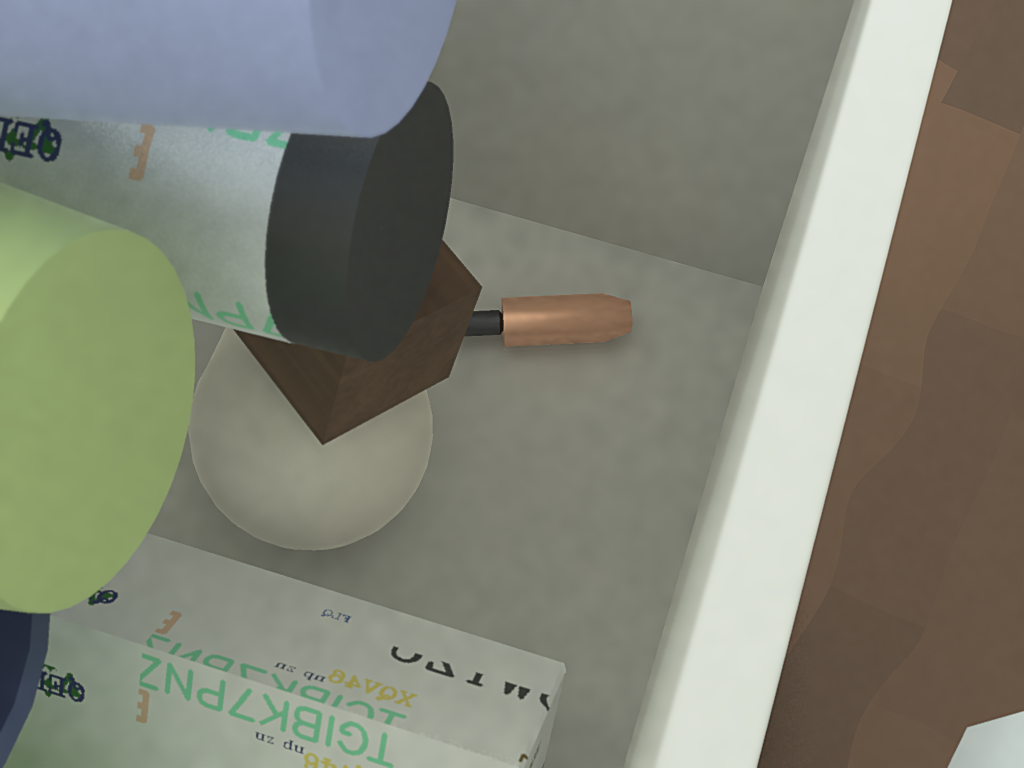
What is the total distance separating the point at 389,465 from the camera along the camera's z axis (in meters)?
0.36

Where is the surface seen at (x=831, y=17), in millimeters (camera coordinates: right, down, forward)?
(64, -74, 333)

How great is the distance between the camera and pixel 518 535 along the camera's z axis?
1.314 feet

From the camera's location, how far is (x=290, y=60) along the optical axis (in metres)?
0.21

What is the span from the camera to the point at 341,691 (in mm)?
319

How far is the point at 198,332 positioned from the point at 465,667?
0.13m

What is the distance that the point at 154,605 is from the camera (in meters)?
0.33

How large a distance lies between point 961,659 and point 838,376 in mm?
235

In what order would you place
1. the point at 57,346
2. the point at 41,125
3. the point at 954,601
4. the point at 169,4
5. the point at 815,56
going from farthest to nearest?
the point at 954,601, the point at 815,56, the point at 41,125, the point at 57,346, the point at 169,4

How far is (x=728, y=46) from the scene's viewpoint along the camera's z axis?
0.35 meters

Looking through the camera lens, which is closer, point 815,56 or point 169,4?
point 169,4

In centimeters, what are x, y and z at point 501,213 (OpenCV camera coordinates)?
(-0.3, -4.5, 44.0)

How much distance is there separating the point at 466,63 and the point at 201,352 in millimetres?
101

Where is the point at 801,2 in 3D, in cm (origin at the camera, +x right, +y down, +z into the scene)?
(5.8, -7.6, 33.2)

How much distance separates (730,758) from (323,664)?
0.18 metres

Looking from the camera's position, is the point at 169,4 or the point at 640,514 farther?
the point at 640,514

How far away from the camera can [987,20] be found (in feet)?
1.55

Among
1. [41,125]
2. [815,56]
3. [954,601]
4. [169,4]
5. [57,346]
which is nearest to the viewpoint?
[169,4]

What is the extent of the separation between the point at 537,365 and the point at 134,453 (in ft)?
0.58

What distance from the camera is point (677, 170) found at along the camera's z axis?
397mm

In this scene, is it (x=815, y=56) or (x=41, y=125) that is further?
(x=815, y=56)

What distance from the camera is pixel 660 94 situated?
0.37 meters
